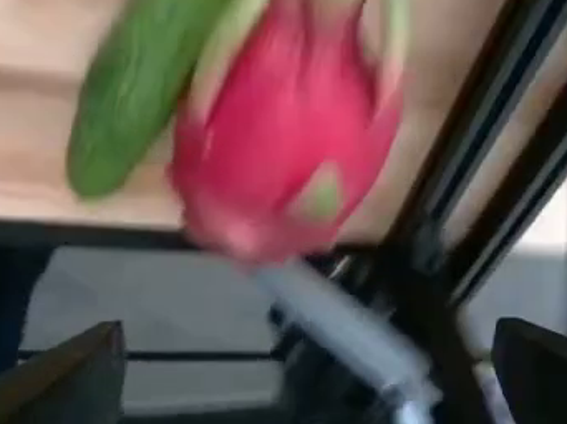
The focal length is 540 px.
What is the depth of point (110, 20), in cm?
22.9
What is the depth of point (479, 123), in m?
0.279
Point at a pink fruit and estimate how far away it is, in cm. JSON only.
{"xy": [287, 118], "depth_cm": 19.4}
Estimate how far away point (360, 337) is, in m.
0.277
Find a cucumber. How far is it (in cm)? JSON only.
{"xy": [133, 88], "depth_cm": 21.5}
